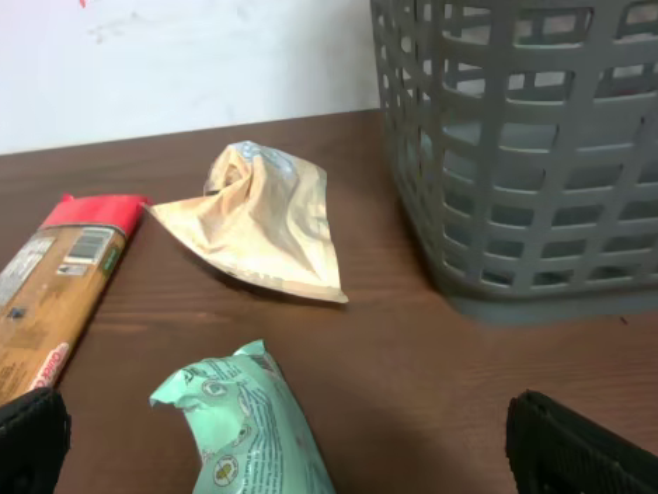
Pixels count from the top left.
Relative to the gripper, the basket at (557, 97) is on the right.
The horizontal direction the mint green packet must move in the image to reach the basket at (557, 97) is right.
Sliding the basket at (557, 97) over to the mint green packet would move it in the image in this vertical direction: down.
